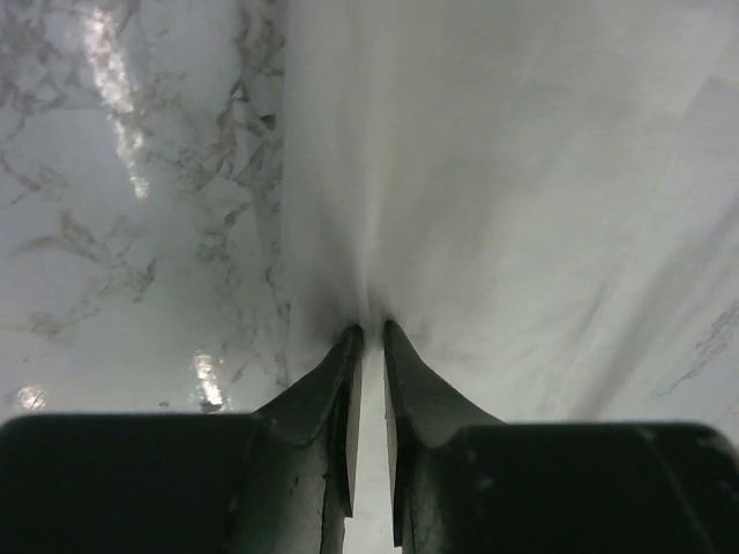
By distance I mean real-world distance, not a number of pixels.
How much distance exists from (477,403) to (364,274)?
0.088 metres

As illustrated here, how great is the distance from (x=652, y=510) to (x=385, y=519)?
219 mm

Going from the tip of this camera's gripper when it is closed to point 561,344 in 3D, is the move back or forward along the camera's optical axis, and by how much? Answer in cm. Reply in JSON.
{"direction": "forward", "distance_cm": 3.4}

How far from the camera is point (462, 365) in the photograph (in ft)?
0.571

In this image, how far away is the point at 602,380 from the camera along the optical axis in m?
0.206

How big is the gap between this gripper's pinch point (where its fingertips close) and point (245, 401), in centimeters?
4.9

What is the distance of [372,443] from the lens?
0.606ft

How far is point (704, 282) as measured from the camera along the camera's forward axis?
0.633 ft

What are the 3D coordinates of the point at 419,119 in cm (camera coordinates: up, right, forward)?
(4.2, 1.1, 11.9)

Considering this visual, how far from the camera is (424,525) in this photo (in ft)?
0.207

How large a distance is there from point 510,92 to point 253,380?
0.387 ft

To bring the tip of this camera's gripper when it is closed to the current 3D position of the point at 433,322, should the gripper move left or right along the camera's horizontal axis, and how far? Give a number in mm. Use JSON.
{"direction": "right", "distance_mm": 22}

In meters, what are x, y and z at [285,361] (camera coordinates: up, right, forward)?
(-0.028, -0.030, 0.151)

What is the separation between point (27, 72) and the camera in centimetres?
9.0

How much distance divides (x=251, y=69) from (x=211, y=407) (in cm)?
10.7

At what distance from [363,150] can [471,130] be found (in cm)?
3.1

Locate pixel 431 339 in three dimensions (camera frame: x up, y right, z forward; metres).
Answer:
(-0.022, 0.020, 0.162)

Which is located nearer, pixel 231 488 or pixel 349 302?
pixel 231 488

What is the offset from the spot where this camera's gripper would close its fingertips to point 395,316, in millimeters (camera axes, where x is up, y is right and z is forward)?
(6, 8, 2)

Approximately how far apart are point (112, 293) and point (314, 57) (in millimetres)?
81

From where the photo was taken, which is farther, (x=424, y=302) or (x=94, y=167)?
(x=424, y=302)

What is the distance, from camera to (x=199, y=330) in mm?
135

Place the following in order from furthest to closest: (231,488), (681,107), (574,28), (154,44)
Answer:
(681,107) → (574,28) → (154,44) → (231,488)

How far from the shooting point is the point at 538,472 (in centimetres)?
3.1

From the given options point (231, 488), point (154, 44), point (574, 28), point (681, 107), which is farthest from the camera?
point (681, 107)

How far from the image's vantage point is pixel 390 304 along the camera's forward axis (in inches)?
5.81

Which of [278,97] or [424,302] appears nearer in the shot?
[278,97]
